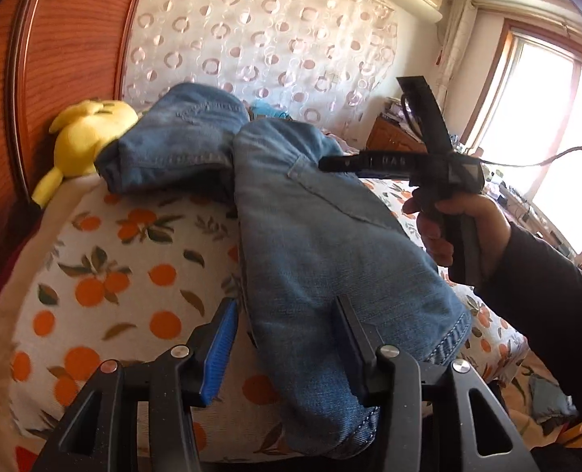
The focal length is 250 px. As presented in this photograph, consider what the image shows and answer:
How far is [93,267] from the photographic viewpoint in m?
0.14

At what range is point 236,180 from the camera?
18.7 cm

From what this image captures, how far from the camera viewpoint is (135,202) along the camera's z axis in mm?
201

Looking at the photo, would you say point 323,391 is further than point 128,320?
No

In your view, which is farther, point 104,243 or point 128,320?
point 104,243

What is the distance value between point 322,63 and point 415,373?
2.23 m

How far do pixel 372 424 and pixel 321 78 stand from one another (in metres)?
2.23

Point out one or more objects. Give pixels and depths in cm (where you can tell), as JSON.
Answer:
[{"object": "bright window", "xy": [554, 114]}, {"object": "yellow plush toy", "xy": [89, 139], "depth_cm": 41.8}, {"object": "patterned curtain", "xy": [250, 34], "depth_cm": 143.8}, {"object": "orange-print bed sheet", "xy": [109, 276], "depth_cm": 13.8}]

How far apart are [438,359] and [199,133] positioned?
25.6 centimetres

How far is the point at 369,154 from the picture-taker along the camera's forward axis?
0.20 m

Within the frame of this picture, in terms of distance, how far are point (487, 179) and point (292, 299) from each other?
192.7cm

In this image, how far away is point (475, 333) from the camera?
206 mm

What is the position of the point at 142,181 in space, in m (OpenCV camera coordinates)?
(-0.116, -0.044, 0.168)

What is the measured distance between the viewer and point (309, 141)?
24.9 cm

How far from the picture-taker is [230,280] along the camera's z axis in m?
0.17

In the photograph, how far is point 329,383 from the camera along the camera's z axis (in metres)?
0.09

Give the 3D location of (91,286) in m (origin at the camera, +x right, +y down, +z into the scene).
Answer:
(-0.134, 0.033, 0.126)

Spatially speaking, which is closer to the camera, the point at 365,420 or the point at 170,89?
the point at 365,420
